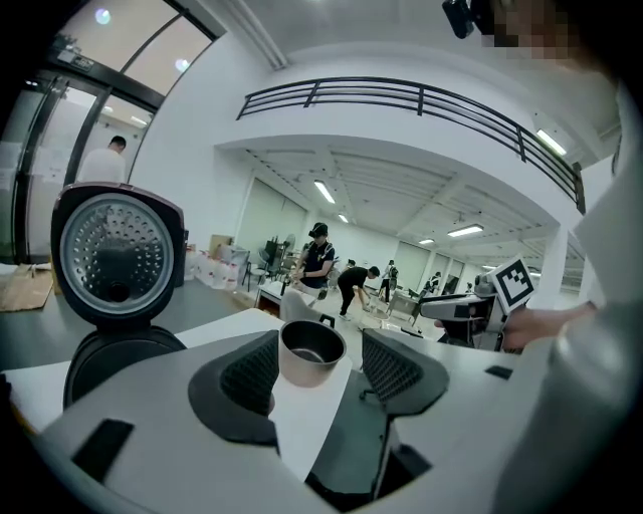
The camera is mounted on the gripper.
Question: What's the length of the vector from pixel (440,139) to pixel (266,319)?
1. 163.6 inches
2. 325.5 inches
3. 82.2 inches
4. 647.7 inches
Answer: 3. 82.2 inches

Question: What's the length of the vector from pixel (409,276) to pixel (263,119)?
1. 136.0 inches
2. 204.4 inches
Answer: 2. 204.4 inches

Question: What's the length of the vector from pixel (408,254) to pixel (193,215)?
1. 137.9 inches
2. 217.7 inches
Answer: 2. 217.7 inches

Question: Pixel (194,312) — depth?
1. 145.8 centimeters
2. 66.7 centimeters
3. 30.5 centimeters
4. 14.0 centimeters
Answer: 1. 145.8 centimeters

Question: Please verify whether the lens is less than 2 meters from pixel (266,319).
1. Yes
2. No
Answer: 1. Yes

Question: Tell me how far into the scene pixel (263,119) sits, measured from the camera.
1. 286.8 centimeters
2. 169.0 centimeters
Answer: 2. 169.0 centimeters

